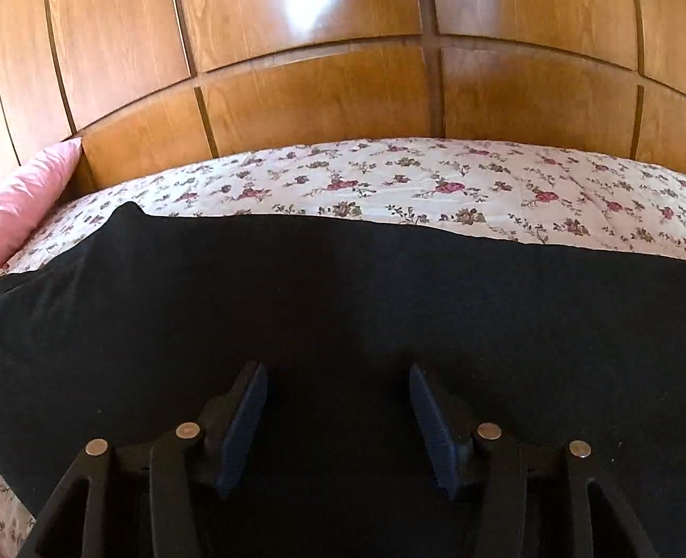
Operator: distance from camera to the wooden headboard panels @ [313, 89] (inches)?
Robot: 17.5 inches, roughly.
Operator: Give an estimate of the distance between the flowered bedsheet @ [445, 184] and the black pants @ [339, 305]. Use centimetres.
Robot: 19.4 centimetres or so.
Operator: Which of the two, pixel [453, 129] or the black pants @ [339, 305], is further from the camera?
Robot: Pixel [453, 129] is the more distant one.
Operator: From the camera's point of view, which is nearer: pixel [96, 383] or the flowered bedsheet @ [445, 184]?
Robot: Pixel [96, 383] is closest.
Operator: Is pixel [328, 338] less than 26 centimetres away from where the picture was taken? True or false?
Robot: True.
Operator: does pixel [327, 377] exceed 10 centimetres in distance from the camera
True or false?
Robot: True.
